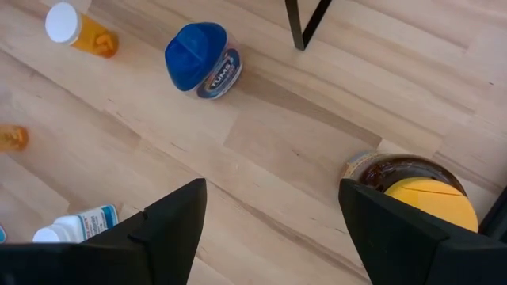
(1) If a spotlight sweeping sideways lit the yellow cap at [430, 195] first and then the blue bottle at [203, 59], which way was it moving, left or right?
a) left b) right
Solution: a
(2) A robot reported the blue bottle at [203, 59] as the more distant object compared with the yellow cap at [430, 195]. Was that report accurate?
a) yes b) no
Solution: a
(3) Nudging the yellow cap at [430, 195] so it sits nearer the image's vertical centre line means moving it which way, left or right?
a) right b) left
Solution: b
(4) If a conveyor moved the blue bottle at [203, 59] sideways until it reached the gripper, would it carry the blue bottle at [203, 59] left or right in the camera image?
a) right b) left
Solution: a
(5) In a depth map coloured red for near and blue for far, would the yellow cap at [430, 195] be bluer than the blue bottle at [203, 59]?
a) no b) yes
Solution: a
